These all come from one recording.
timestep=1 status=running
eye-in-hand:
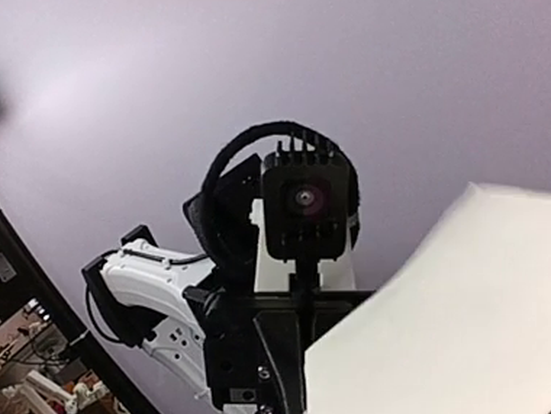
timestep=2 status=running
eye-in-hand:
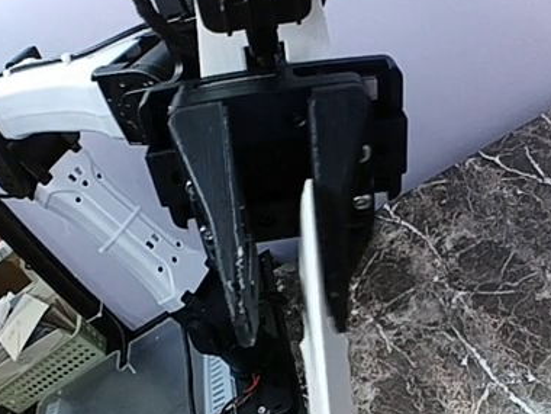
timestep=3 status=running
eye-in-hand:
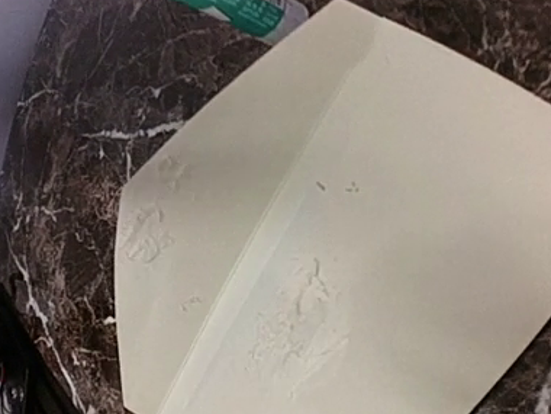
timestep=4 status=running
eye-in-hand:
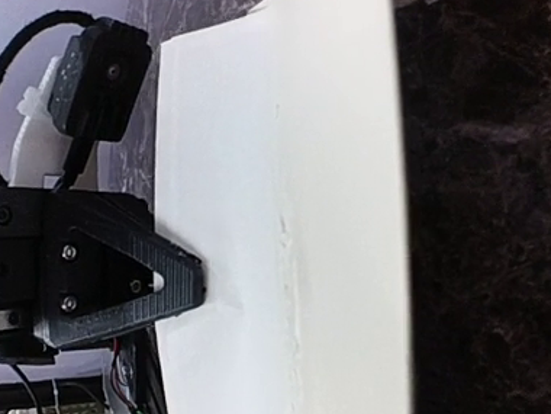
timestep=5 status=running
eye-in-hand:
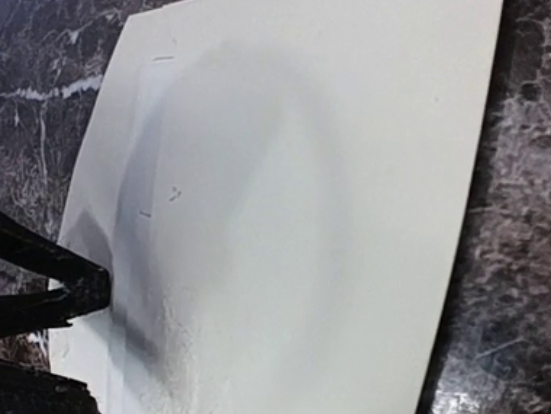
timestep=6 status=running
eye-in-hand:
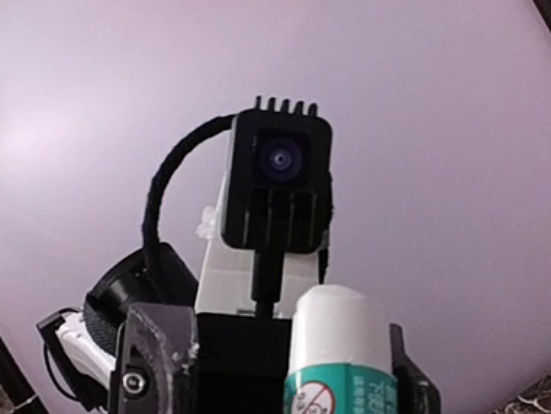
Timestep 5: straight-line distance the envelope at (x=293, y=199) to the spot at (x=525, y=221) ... 0.050 meters
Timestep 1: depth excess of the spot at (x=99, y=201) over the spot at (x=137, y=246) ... 0.218 meters
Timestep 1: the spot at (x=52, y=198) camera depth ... 0.748 meters
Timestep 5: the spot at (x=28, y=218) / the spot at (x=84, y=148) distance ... 0.067 meters
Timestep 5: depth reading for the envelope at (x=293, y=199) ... 0.109 meters
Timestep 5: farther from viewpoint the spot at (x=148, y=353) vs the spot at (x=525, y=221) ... the spot at (x=148, y=353)
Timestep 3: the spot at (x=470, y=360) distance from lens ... 0.131 meters
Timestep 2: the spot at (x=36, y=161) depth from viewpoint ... 0.449 meters
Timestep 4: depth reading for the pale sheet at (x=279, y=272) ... 0.145 meters
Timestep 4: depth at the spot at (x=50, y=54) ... 0.532 meters
